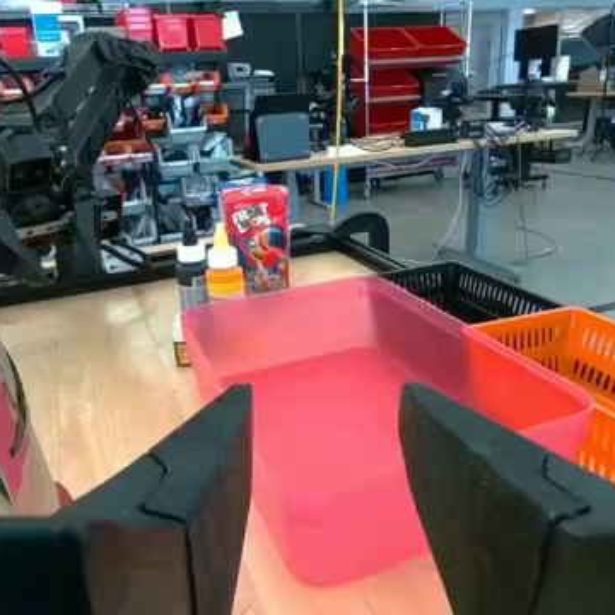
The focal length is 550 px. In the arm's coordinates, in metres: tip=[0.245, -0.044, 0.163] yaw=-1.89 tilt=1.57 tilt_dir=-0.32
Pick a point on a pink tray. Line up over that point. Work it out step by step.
Pink tray: at (330, 342)
Going straight down, the gripper lands: below the image
Gap right in the image ≈ 0.035 m
Gap up in the image ≈ 0.370 m
Image right, in the arm's axes = (cos(yaw), sin(yaw)) = (cos(-1.89), sin(-1.89)) = (-0.314, -0.949)
Image up, in the arm's axes = (-sin(yaw), cos(yaw)) = (0.949, -0.314)
Move = gap right · image right + gap up · image up = 0.035 · (-0.314, -0.949) + 0.370 · (0.949, -0.314) = (0.340, -0.149) m
Target = tip + move = (0.245, -0.044) + (0.340, -0.149) = (0.585, -0.193) m
Length of the move = √(0.340² + (-0.149)²) = 0.371 m
Lined up to begin with (within 0.02 m)? 0.371 ≥ 0.02, so no
